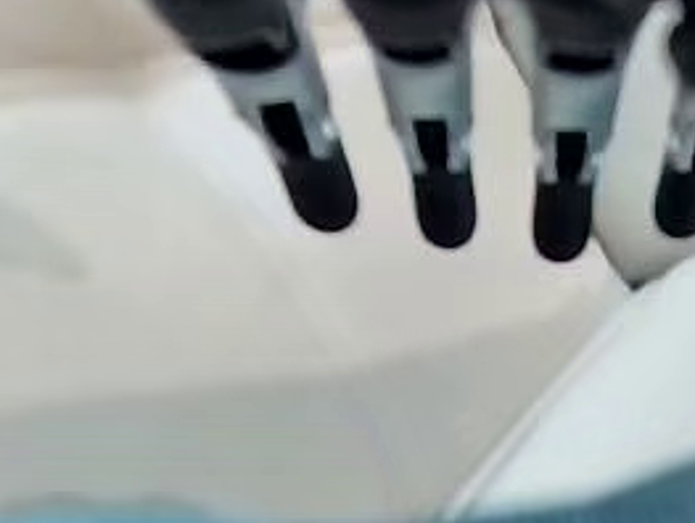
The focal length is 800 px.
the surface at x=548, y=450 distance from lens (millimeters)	319
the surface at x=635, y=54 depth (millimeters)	477
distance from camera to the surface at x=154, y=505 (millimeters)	226
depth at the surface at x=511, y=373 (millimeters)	370
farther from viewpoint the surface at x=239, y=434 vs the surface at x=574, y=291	surface at x=574, y=291
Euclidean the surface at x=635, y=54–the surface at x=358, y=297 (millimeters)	272
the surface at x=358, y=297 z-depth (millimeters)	314
